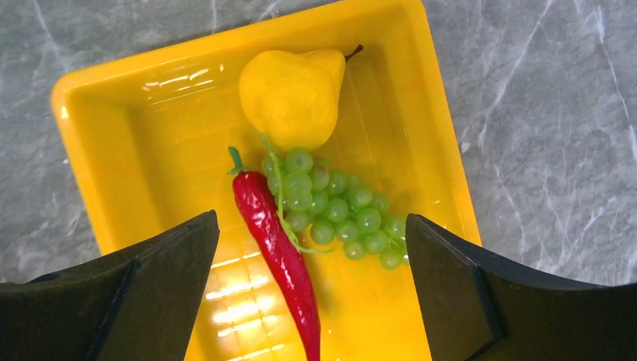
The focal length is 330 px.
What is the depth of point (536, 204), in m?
0.291
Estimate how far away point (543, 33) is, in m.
0.282
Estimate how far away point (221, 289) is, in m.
0.276
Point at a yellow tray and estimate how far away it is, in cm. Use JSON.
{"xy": [149, 114], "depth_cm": 26.3}
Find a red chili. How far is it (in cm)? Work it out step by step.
Position in the image: (253, 195)
Edge pixels: (231, 147), (319, 341)
Span in pixels = √((319 - 231)² + (341 - 147)²) = 213 px
Actual span ≈ 16.3 cm
Distance from the camera = focal length · actual span / span in pixels = 330 · 16.3 / 213 = 25.3 cm
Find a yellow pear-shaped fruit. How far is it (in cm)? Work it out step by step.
Position in the image: (291, 82)
Edge pixels: (240, 99), (338, 99)
Span in pixels = 338 - 240 = 98 px
Actual span ≈ 6.6 cm
Distance from the camera = focal length · actual span / span in pixels = 330 · 6.6 / 98 = 22.2 cm
